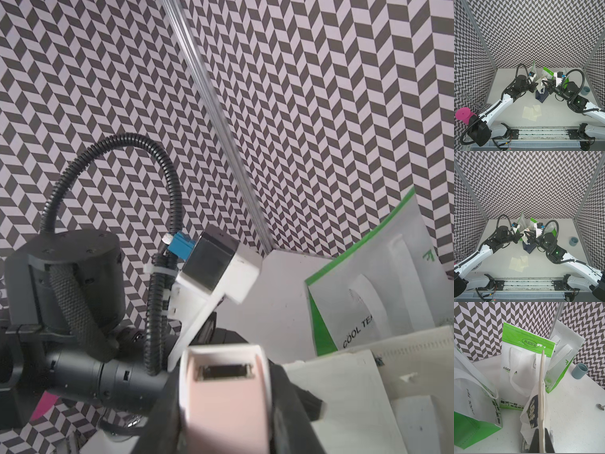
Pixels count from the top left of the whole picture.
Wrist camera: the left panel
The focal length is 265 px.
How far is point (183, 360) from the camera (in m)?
0.08
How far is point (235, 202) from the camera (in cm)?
83.3
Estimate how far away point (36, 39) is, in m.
0.50
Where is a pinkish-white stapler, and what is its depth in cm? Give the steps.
Location: (223, 391)
Endpoints: (178, 400), (272, 400)
Apparent span = 272 − 178 = 94 px
True span ≈ 2.7 cm
Distance = focal length × true span ÷ apparent span = 265 × 2.7 ÷ 94 = 7.6 cm
